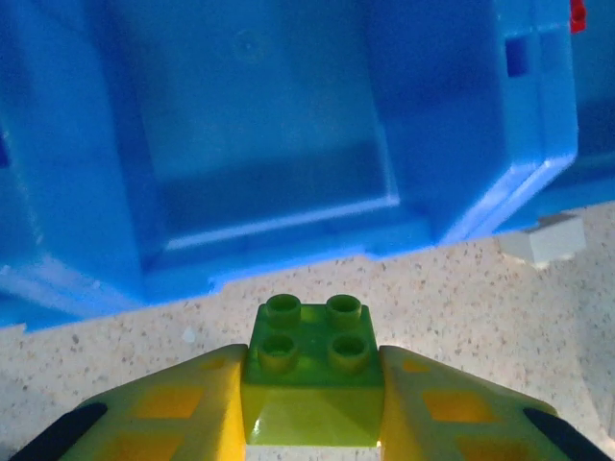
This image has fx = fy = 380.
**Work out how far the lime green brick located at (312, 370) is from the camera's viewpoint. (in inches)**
approximately 3.3 inches

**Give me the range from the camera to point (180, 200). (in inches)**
approximately 8.0 inches

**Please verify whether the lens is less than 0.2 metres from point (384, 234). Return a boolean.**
true

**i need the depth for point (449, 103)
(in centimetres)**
approximately 13.6 centimetres

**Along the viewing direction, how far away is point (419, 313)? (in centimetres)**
approximately 23.5 centimetres

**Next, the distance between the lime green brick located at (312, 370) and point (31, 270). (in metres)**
approximately 0.080 metres

